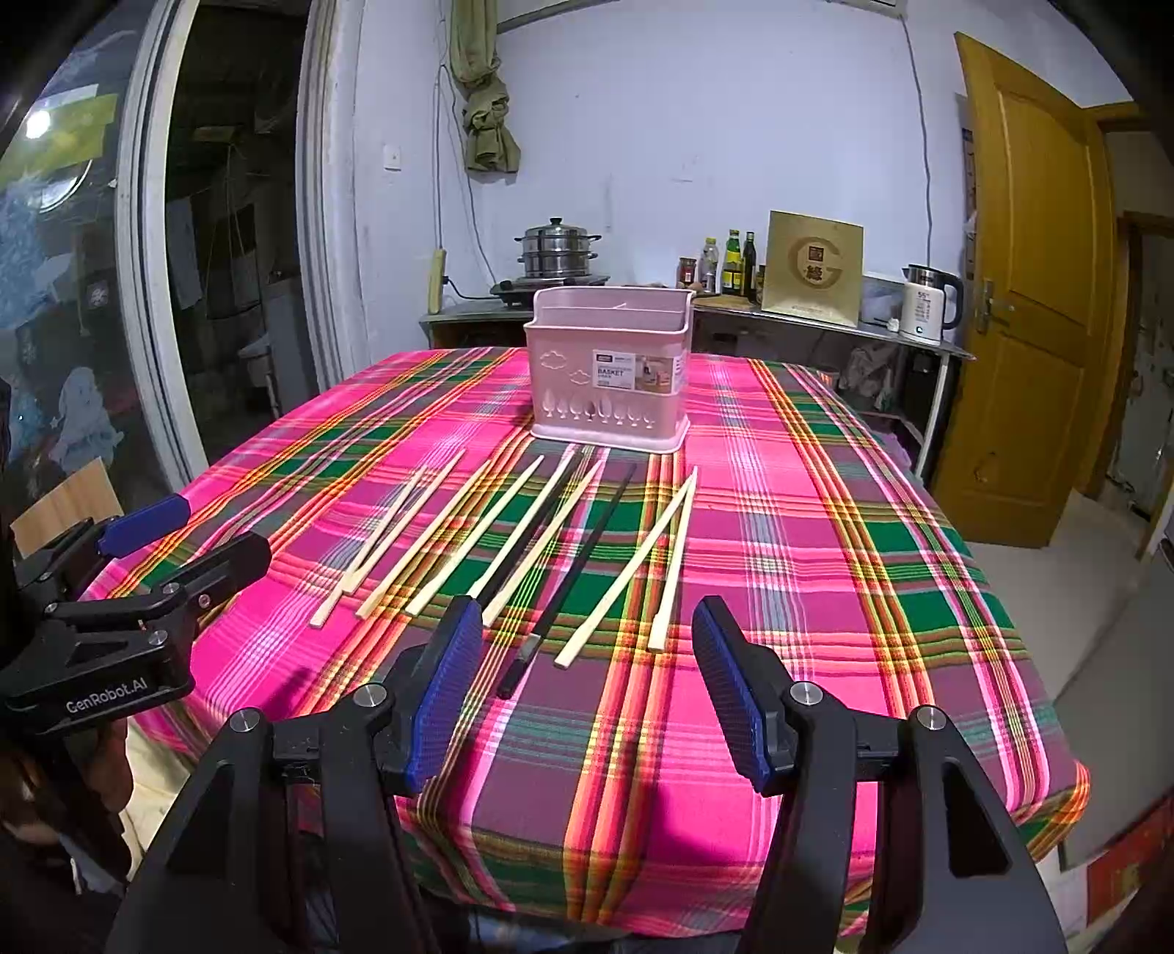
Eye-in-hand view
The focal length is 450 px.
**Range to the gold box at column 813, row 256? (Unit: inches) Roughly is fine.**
Maybe 40 in.

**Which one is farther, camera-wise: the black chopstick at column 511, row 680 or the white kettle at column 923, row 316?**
The white kettle, I'd say.

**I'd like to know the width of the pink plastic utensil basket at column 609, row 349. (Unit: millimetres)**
Around 141 mm, I'd say.

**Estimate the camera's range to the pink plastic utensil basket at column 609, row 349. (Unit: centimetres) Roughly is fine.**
The camera is 37 cm from the pink plastic utensil basket at column 609, row 349.

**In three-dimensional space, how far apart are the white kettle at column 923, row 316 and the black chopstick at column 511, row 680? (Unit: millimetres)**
The distance is about 1409 mm.

